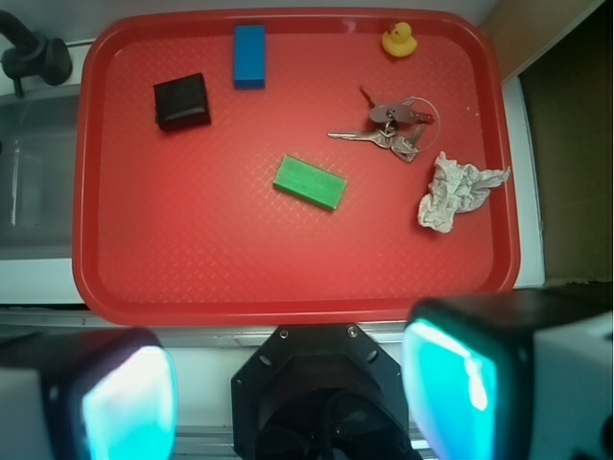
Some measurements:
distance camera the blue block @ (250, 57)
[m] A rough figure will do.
0.30m.
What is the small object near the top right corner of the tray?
A yellow toy duck
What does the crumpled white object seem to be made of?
It seems to be made of thin paper, like a tissue or napkin.
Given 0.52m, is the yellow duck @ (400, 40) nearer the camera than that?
Yes.
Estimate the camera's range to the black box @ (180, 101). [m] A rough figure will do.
0.28m.
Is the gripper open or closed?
Open
